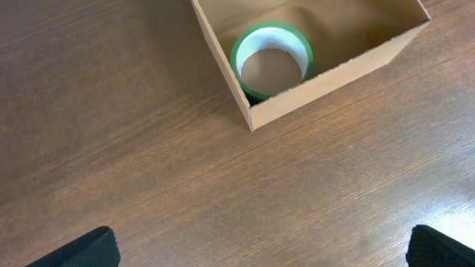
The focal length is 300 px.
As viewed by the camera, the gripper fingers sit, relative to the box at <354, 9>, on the left.
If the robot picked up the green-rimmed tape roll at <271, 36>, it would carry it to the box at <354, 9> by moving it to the right in the frame.
